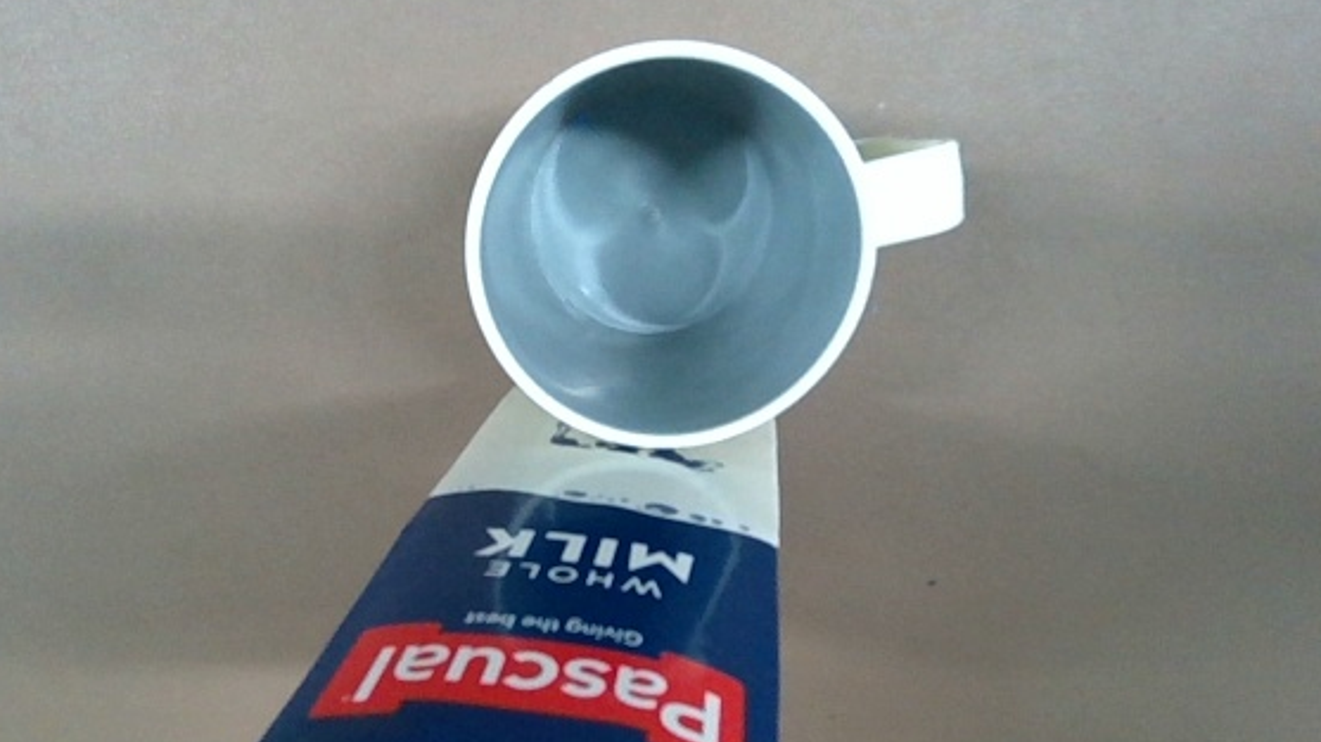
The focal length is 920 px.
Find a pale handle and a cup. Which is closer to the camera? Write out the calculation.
Pale handle: at (914, 176), depth ≈ 19.6 cm
Cup: at (681, 224), depth ≈ 27.3 cm
Depths: 19.6 < 27.3
Closer: pale handle
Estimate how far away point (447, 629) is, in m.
0.126
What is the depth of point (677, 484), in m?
0.170
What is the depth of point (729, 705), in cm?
11.7
